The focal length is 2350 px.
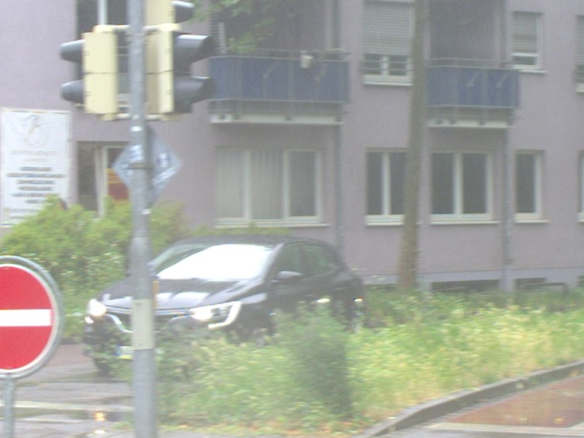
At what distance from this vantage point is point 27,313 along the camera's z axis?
42.4 feet

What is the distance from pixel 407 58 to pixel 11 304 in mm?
33019

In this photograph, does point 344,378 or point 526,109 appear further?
point 526,109

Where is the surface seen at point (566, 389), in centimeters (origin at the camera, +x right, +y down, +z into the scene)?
(261, 161, 2241)

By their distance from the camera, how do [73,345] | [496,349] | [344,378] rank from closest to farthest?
[73,345]
[344,378]
[496,349]

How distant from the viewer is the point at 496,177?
158 ft

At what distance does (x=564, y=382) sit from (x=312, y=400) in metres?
5.31

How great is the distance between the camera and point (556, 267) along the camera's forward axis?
48345 mm

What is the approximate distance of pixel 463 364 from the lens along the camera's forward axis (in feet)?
67.3

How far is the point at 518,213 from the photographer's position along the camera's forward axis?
47.6 meters

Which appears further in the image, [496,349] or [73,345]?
[496,349]

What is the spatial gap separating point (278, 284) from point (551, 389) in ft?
31.3

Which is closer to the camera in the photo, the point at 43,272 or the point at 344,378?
the point at 43,272

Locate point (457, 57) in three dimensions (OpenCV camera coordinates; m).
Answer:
(3.41, -3.29, 48.51)

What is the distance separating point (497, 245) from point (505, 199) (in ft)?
3.28

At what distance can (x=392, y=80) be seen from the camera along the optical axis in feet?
148

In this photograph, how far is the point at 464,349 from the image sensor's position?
22194 mm

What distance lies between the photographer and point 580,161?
161ft

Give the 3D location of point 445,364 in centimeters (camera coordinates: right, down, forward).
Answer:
(132, 125, 2028)

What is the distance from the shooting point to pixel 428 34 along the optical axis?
45929mm

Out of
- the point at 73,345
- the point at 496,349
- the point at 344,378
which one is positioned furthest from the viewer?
the point at 496,349

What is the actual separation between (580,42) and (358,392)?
1255 inches

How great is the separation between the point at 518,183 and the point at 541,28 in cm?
326
